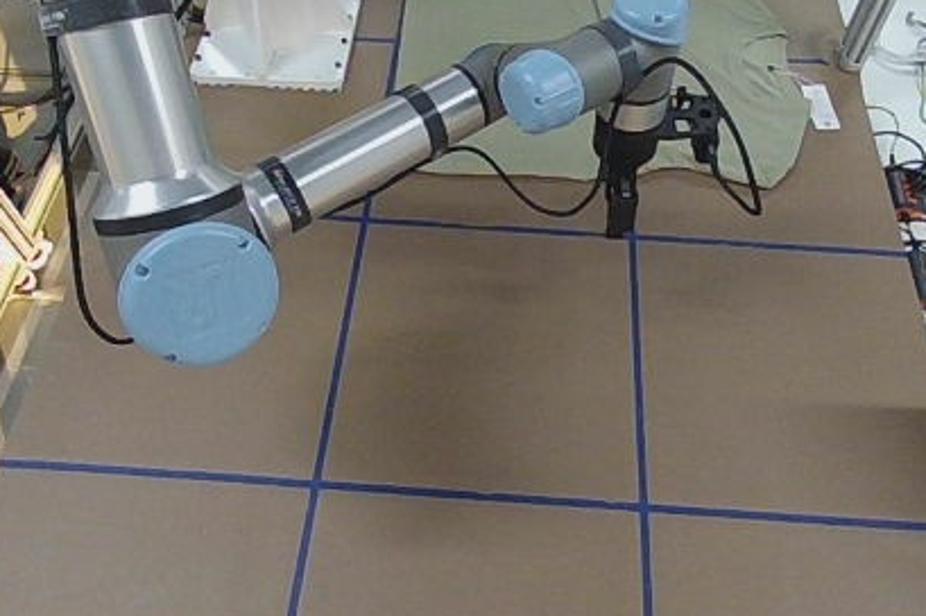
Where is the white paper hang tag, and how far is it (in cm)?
(822, 109), 138.7 cm
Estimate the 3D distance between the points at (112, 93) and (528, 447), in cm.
65.8
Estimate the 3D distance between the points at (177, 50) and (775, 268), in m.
0.890
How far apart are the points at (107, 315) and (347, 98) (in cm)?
51.4
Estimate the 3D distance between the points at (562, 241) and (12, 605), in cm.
82.0
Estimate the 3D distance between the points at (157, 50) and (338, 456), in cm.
59.4
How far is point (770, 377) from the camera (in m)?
1.104
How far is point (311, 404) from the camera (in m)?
1.083
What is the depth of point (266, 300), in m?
0.651
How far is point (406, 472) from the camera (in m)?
1.027
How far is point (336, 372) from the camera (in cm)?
110.7
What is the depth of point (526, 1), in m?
1.535
